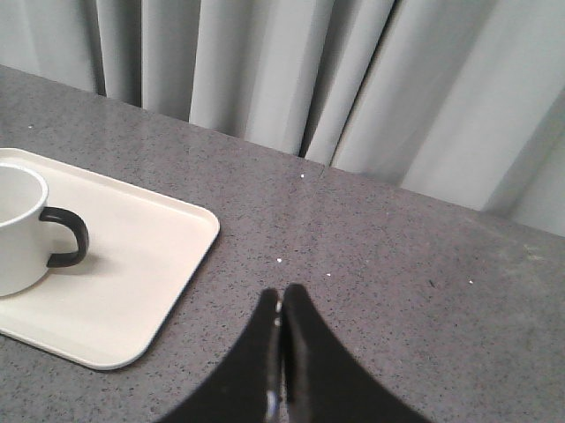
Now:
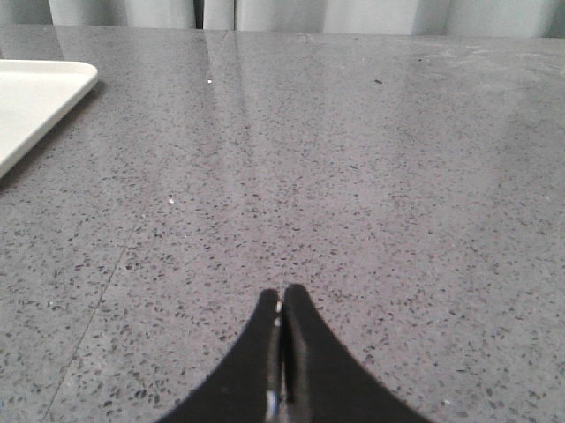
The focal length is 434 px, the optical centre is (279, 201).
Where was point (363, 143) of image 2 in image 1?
[398, 369]
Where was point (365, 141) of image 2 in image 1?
[401, 367]
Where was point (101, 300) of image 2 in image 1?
out of view
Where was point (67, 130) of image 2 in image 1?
[190, 290]
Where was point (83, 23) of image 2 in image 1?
[212, 126]
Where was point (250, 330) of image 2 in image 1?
on the gripper
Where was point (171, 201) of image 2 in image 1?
hidden
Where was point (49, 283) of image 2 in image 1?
out of view
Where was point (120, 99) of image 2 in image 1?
[229, 254]
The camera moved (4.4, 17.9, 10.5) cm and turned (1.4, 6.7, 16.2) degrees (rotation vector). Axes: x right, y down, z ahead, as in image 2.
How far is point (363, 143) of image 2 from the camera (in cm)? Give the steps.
Match in image 1: (398, 369)
Lens distortion: small
With the camera's turn undone = (398, 369) rotated by (-1.4, -6.7, -16.2) degrees = (389, 344)
Disparity in y = 344 - 143 = 201 px
Pixels from centre = 344 - 201 = 143 px
Depth = (focal length * move down - pixels from centre * move ahead) / disparity = (434 * 17.9 - 143 * 10.5) / 201 = (7768.6 - 1501.5) / 201 = 6267.1 / 201 = 31.2 cm
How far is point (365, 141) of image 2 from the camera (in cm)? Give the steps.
Match in image 1: (401, 367)
Lens distortion: small
With the camera's turn undone = (401, 367) rotated by (-1.4, -6.7, -16.2) degrees = (391, 341)
Disparity in y = 341 - 141 = 200 px
Pixels from centre = 341 - 201 = 140 px
Depth = (focal length * move down - pixels from centre * move ahead) / disparity = (434 * 17.9 - 140 * 10.5) / 200 = (7768.6 - 1470) / 200 = 6298.6 / 200 = 31.5 cm
